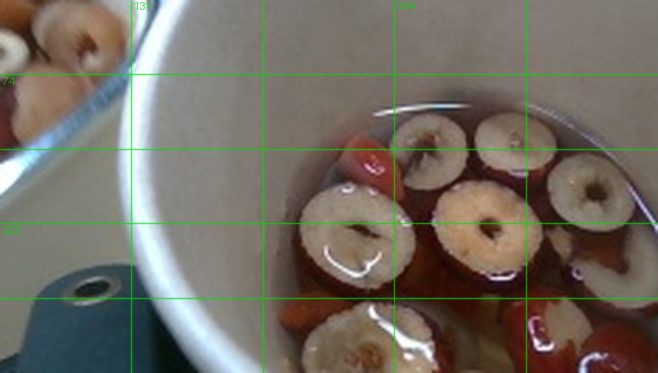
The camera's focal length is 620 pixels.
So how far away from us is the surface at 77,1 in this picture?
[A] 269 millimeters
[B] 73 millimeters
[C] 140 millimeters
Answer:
C
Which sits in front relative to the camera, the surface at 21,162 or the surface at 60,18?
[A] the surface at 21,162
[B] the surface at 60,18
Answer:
A
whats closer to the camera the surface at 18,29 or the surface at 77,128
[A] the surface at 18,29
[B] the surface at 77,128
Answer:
B
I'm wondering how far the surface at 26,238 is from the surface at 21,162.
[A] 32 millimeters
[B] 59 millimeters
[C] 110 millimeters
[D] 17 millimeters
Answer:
D
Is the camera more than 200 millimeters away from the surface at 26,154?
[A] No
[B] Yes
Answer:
A
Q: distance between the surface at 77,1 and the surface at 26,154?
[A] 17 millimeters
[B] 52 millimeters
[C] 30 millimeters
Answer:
B
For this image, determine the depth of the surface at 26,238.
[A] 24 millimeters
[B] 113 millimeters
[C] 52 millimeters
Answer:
B
